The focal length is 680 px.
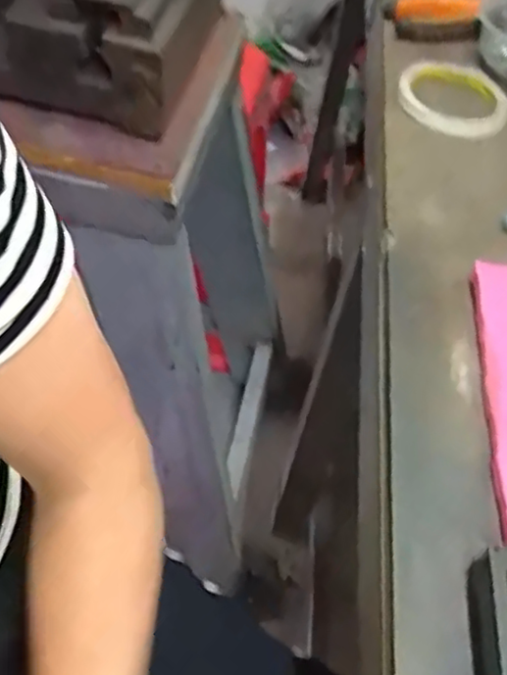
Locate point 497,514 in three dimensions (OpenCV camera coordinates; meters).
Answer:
(0.134, 0.097, 0.360)

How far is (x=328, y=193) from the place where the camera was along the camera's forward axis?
1502 millimetres

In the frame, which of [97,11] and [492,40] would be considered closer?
[97,11]

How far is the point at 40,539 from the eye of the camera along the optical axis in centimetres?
34.4

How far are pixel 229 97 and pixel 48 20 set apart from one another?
0.282m

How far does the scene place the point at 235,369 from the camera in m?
1.111

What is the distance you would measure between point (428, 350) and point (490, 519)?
0.423 feet

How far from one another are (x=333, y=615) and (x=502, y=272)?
0.732 metres

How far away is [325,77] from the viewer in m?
1.614

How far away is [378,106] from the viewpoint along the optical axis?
637 millimetres

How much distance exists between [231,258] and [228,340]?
0.161 metres

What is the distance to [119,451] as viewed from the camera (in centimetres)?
33.4

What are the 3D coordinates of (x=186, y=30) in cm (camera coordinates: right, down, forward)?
(-6.5, -29.6, 70.5)

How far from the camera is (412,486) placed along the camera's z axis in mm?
373

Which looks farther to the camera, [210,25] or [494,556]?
[210,25]

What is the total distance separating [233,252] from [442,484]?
2.108 feet

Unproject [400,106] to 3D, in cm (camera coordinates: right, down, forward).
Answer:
(12.8, -19.8, 61.6)

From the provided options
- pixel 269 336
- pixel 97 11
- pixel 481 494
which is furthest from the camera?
pixel 269 336

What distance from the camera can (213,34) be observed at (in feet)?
2.343

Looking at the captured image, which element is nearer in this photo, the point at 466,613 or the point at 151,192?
the point at 466,613

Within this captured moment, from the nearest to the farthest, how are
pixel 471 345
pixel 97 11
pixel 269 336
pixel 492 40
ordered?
1. pixel 471 345
2. pixel 97 11
3. pixel 492 40
4. pixel 269 336

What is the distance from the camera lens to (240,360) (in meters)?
1.104

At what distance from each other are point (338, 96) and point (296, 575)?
105.7 centimetres
